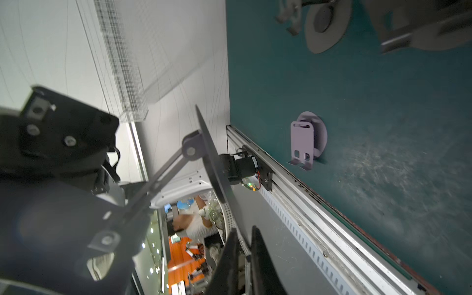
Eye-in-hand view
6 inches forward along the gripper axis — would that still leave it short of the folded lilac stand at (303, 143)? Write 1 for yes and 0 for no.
1
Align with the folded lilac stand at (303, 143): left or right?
right
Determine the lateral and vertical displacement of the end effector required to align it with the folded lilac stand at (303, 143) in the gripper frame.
right by 4.4 inches, then down by 2.1 inches
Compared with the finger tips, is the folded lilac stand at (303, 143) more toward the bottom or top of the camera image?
top
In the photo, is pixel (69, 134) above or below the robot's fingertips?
above
